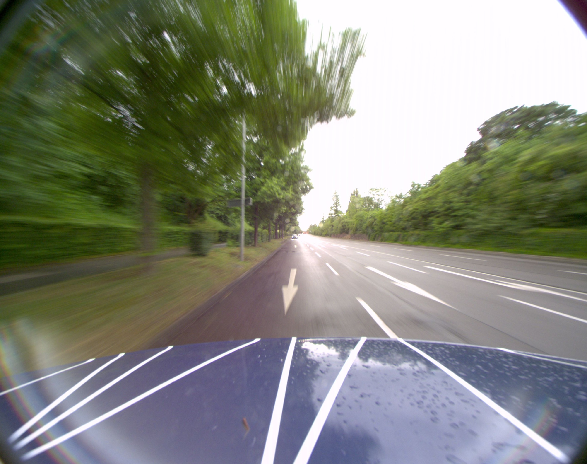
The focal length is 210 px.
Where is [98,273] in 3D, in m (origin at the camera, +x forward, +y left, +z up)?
(5.60, 5.33, -1.05)

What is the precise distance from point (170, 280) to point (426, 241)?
22.8 meters

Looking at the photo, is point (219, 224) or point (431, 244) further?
point (219, 224)

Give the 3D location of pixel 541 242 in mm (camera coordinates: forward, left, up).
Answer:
(11473, -13727, -438)

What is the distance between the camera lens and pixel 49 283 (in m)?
4.45

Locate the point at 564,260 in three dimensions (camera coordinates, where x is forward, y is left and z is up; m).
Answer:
(10.12, -13.26, -1.29)

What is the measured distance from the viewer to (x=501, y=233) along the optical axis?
1361 centimetres

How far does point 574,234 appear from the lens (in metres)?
10.3

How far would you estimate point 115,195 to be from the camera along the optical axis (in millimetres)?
11270

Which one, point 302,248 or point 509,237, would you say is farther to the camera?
point 302,248

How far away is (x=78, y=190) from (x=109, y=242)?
604cm

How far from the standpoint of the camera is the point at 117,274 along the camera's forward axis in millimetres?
5214

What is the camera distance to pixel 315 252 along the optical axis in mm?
18453

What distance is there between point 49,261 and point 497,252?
21.9 metres

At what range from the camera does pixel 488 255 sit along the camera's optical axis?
13.3 m

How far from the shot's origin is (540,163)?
12.2 metres

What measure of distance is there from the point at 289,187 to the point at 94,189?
11.5 meters

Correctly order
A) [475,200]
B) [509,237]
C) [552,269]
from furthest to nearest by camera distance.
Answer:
[475,200]
[509,237]
[552,269]

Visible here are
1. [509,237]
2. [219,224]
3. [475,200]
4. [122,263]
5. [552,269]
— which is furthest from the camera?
[219,224]

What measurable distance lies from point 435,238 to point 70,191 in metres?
26.5

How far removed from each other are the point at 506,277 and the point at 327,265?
6.73 m

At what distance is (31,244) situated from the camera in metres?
5.79

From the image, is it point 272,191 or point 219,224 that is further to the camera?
point 219,224
